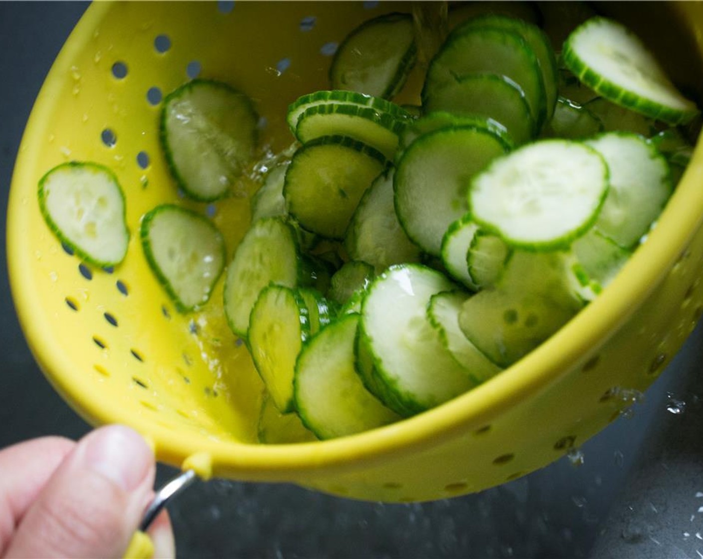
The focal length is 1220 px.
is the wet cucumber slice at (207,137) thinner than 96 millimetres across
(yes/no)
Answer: Yes.
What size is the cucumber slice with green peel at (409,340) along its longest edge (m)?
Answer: 0.037 metres.
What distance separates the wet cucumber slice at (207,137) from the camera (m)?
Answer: 0.393 metres.
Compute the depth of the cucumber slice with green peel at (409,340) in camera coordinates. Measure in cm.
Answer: 30.7 centimetres.
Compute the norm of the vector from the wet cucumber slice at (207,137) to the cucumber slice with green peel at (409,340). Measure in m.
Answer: 0.122 metres.
